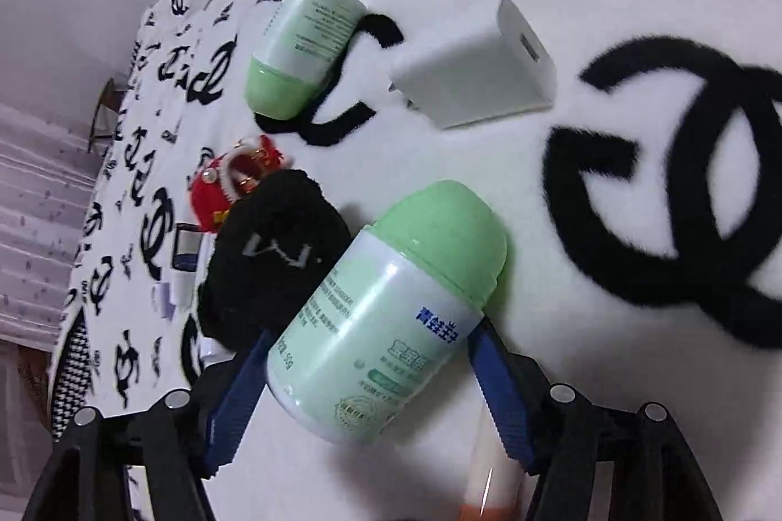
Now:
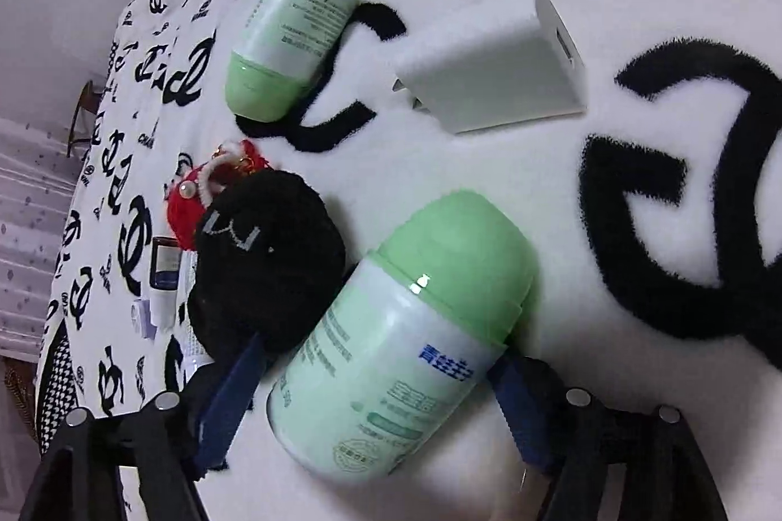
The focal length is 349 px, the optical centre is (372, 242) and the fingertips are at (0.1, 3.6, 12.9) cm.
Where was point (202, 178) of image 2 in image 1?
[223, 165]
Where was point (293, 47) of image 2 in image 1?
[305, 53]
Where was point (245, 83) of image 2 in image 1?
[263, 86]
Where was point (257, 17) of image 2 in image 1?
[274, 26]
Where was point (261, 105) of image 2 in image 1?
[277, 105]
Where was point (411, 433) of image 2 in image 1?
[404, 391]
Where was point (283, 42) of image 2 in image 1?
[296, 50]
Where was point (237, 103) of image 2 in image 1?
[256, 103]
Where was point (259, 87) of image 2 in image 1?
[275, 89]
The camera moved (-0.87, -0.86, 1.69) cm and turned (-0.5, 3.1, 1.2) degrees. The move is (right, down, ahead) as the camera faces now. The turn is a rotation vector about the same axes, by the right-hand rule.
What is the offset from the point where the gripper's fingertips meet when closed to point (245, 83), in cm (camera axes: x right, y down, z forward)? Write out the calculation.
In image 1: (263, 86)
Lens distortion: too large to triangulate
Estimated depth ~ 14.8 cm
Right of the camera ~ -6.1 cm
Down from the camera ~ -7.7 cm
From the fingertips = (right, down, depth) - fingertips = (-6.1, -7.7, 14.8) - (0.1, 3.6, 12.9) = (-6.2, -11.3, 1.9) cm
Between the fingers? no
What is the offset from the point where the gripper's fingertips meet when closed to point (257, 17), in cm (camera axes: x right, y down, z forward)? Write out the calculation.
In image 1: (274, 26)
Lens distortion: too large to triangulate
Estimated depth ~ 13.5 cm
Right of the camera ~ -5.5 cm
Down from the camera ~ -10.8 cm
From the fingertips = (right, down, depth) - fingertips = (-5.5, -10.8, 13.5) - (0.1, 3.6, 12.9) = (-5.6, -14.4, 0.6) cm
Between the fingers? no
